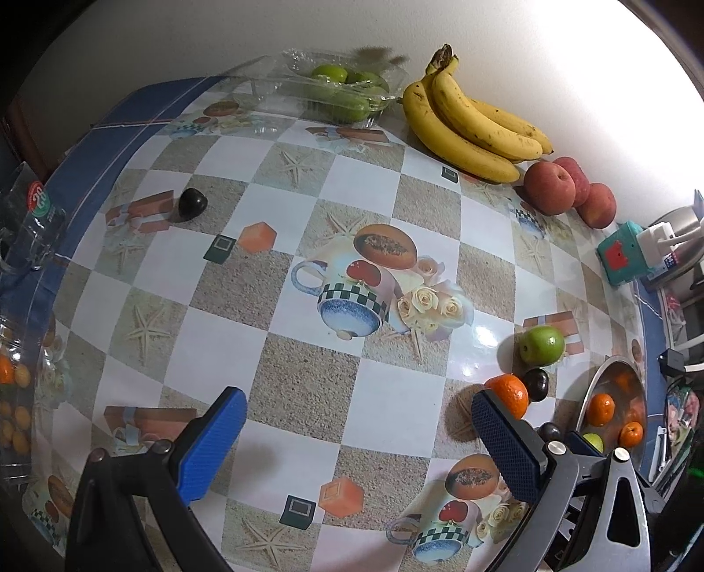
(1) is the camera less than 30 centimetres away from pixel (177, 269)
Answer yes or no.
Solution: yes
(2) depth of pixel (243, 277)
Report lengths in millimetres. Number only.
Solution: 189
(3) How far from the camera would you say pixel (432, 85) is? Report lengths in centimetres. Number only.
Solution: 22.2
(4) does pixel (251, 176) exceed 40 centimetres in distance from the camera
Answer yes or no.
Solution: no
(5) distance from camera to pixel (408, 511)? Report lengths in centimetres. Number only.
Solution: 15.4
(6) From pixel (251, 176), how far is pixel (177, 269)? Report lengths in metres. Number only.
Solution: 0.109
